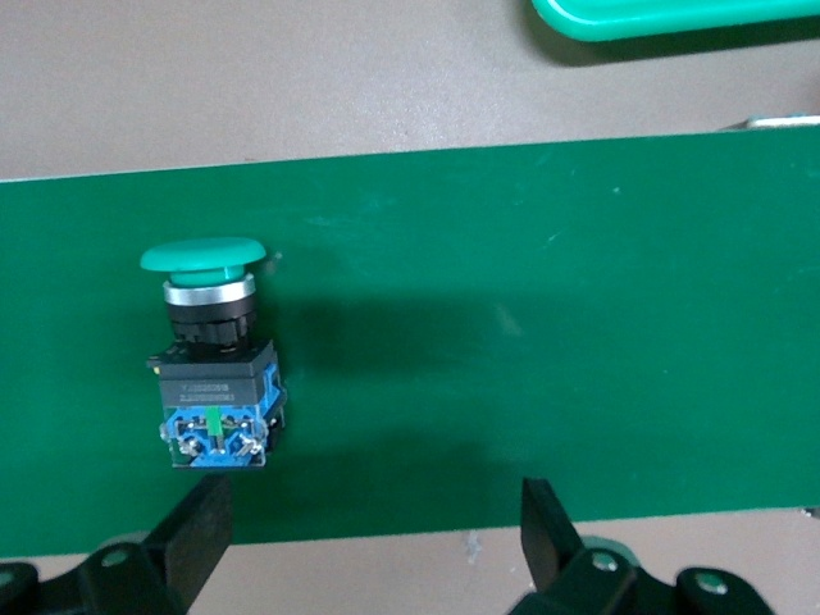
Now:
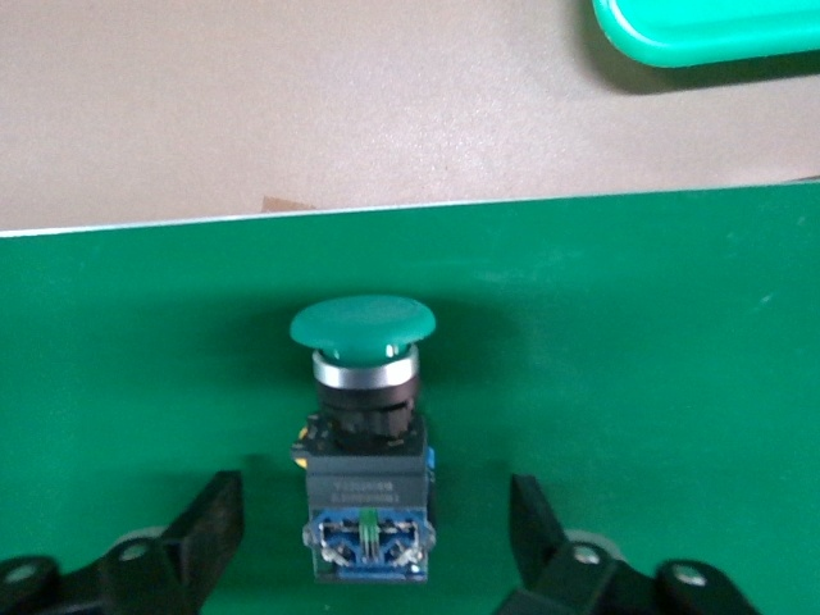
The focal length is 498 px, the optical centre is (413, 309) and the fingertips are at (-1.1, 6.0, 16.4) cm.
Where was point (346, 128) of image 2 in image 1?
[317, 97]
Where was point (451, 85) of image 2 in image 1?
[409, 58]
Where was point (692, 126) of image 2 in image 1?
[620, 94]
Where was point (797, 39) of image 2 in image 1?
[700, 17]
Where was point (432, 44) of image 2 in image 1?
[392, 21]
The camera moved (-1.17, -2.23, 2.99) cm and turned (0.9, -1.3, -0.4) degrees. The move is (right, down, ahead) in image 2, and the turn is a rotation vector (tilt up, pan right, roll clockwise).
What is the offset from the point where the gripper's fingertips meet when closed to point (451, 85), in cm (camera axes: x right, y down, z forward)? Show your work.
Match in image 1: (409, 58)
Lens distortion: small
With the camera's turn undone = (409, 58) rotated by (-0.9, 1.3, 0.4) degrees = (422, 68)
Parallax in x = 422 - 451 = -29 px
Pixels from centre = 422 - 413 = 9 px
Depth = (focal length × move right - pixels from centre × move ahead) / parallax = (498 × (-1.17) - 9 × 2.99) / (-29) = (-582.66 - 26.91) / (-29) = -609.57 / (-29) = 21.0 cm
Right of the camera = (x - centre x) × depth / focal length = (451 - 413) × 21.0 / 498 = 1.6 cm
Down from the camera = (y - centre y) × depth / focal length = (85 - 309) × 21.0 / 498 = -9.4 cm
Offset = (right, down, depth) - fingertips = (1.6, -9.4, 21.0) - (-1.1, 6.0, 16.4) = (2.7, -15.4, 4.6) cm
If I closed now, would that point be between the fingertips? no
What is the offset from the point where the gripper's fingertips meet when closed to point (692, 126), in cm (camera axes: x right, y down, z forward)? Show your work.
Match in image 1: (620, 94)
Lens distortion: small
With the camera's turn undone = (620, 94) rotated by (-0.9, 1.3, 0.4) degrees = (633, 103)
Parallax in x = 633 - 692 = -59 px
Pixels from centre = 633 - 413 = 220 px
Depth = (focal length × move right - pixels from centre × move ahead) / parallax = (498 × (-1.17) - 220 × 2.99) / (-59) = (-582.66 - 657.8) / (-59) = -1240.46 / (-59) = 21.0 cm
Right of the camera ≈ 11.9 cm
Down from the camera ≈ -7.8 cm
Offset = (right, down, depth) - fingertips = (11.9, -7.8, 21.0) - (-1.1, 6.0, 16.4) = (13.0, -13.8, 4.6) cm
If I closed now, would that point be between the fingertips? no
